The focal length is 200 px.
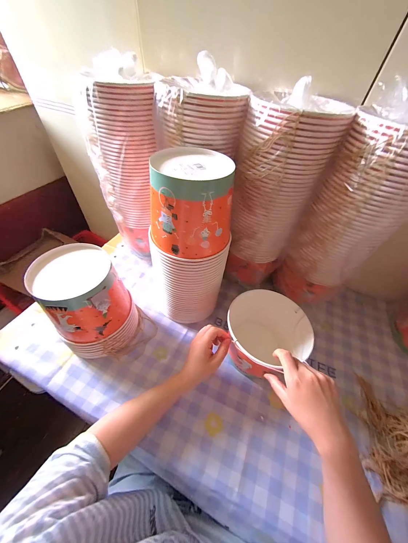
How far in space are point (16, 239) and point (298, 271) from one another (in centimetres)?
106.4

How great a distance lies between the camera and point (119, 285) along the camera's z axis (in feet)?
1.314

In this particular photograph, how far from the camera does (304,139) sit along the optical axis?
315 mm

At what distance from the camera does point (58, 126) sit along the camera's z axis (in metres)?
0.787

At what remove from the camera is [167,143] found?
380mm

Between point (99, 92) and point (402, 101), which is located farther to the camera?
point (99, 92)

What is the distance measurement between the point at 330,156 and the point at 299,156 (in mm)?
56

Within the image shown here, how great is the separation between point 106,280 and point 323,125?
0.422m

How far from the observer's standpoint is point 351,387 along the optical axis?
459mm

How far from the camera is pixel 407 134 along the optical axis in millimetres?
262

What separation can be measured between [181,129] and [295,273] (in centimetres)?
39.1

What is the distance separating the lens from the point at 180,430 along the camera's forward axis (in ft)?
1.242

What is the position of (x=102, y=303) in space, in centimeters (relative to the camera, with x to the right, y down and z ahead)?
(-18.1, 5.7, 36.2)

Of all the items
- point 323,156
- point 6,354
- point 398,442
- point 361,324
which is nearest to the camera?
point 323,156

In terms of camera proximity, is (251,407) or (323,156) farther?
(251,407)

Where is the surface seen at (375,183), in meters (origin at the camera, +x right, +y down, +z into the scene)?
(0.260, -0.133, 0.309)

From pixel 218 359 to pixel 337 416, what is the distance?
184mm

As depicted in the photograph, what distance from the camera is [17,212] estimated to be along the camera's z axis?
795 millimetres

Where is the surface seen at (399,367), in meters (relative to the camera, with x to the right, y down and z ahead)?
(0.470, 0.231, 0.489)

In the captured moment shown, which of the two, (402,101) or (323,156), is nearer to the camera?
(402,101)

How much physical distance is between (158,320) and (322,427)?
0.383 meters

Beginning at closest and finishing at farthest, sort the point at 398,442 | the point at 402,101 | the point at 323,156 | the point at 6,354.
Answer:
the point at 402,101 < the point at 323,156 < the point at 398,442 < the point at 6,354

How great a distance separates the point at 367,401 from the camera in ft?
1.442
